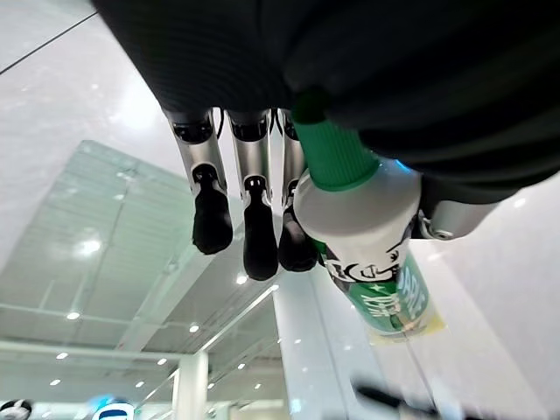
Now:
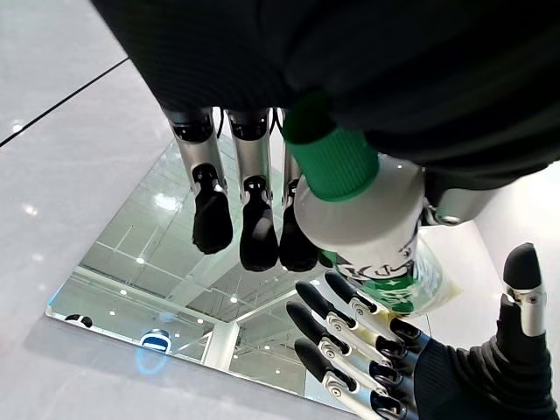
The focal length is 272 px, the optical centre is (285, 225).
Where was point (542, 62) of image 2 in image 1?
on the gripper
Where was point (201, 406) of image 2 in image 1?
out of view
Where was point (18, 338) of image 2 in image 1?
out of view
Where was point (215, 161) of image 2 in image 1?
on the gripper
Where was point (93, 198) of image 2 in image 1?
out of view
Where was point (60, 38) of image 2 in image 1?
out of view
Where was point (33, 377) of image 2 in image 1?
out of view
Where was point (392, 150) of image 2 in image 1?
on the gripper
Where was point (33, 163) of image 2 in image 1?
out of view
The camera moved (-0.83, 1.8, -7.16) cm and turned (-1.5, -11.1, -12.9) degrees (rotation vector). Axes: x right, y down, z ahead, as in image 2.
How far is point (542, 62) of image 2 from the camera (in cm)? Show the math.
Match in image 1: it moves with the camera, so can't triangulate
Estimated depth ≈ 4.2 cm
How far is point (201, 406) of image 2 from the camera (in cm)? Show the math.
Match in image 1: out of view, so can't triangulate
Estimated depth ≈ 44.1 cm
